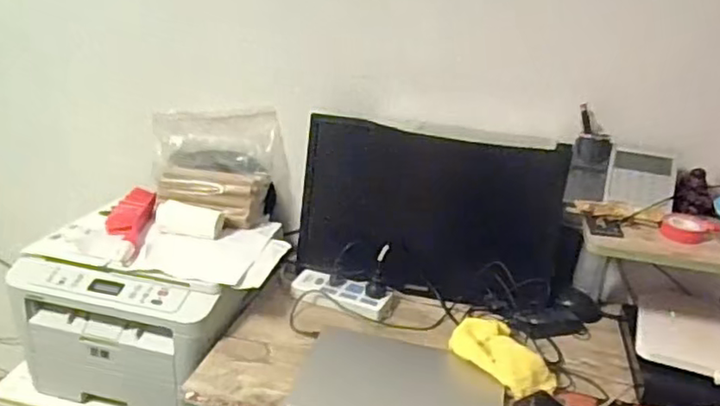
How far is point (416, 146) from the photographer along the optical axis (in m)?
1.159

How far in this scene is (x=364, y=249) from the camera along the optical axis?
1.135 m

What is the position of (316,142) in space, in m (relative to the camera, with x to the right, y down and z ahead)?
(-0.082, -0.115, 1.190)

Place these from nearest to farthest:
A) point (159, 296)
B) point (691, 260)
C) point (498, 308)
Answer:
1. point (691, 260)
2. point (159, 296)
3. point (498, 308)

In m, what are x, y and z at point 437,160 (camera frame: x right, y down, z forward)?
(0.142, -0.079, 1.157)

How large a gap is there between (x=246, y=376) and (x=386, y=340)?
23.8 centimetres

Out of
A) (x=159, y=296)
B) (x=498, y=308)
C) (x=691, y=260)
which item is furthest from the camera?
(x=498, y=308)

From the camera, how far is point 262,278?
3.554ft

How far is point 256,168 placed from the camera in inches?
49.04

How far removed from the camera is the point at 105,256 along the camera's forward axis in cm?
109.9

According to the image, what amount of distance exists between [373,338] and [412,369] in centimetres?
8.1

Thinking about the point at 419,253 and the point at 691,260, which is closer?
the point at 691,260

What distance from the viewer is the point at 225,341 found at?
1.037 metres

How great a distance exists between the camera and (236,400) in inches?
35.94

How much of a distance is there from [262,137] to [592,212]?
62.9 centimetres

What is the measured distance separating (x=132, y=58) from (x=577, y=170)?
1449 millimetres

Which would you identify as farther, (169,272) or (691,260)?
(169,272)

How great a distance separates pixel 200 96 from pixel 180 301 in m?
0.465

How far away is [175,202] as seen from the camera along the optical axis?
1201 millimetres

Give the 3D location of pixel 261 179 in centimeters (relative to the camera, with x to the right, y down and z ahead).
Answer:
(-19.4, -4.7, 123.5)

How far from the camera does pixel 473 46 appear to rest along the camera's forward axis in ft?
3.558

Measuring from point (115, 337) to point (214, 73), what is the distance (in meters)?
0.554

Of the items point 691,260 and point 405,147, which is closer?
point 691,260
